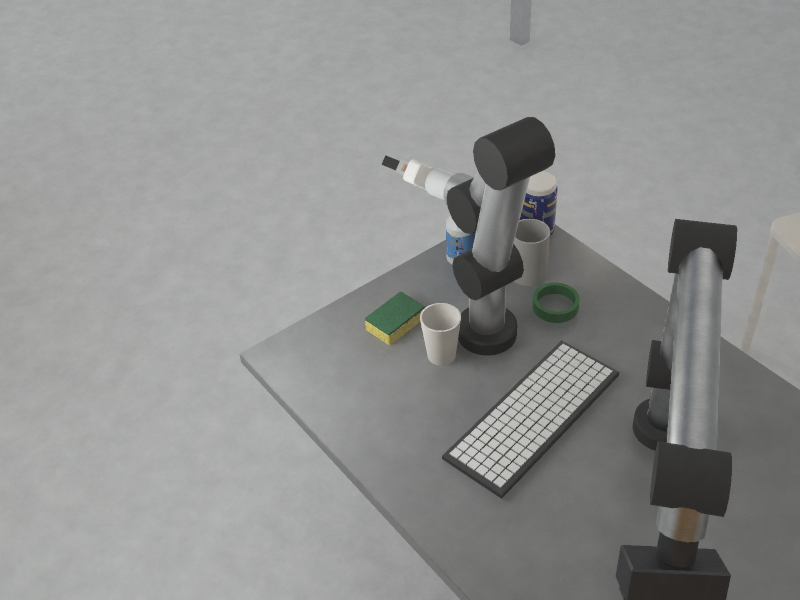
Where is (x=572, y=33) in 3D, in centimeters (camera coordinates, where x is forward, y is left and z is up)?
(423.1, -73.6, 113.6)

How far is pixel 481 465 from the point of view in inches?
66.85

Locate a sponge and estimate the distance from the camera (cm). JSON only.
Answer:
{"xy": [394, 318], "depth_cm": 194.3}

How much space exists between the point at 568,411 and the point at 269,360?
0.580m

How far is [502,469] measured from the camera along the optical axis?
5.544 feet

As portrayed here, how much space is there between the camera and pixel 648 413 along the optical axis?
1721 mm

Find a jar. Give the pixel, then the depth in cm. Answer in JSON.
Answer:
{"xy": [541, 199], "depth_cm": 206.4}

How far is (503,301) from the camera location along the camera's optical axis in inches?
73.14

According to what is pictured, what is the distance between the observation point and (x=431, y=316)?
187.8 cm

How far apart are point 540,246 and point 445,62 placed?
2311 mm

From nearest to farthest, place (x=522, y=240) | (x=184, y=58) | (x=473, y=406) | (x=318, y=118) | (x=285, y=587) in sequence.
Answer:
(x=473, y=406)
(x=522, y=240)
(x=285, y=587)
(x=318, y=118)
(x=184, y=58)

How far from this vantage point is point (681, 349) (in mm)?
1304

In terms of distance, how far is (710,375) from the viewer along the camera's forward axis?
1.269 m

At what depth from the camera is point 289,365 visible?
1.913m

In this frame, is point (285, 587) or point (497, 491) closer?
point (497, 491)

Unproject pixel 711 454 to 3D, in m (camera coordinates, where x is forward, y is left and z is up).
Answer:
(1.187, -0.372, -0.185)

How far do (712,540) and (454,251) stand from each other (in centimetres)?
78.6

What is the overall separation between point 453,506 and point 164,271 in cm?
185.1

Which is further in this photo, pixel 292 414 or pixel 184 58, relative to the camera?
pixel 184 58
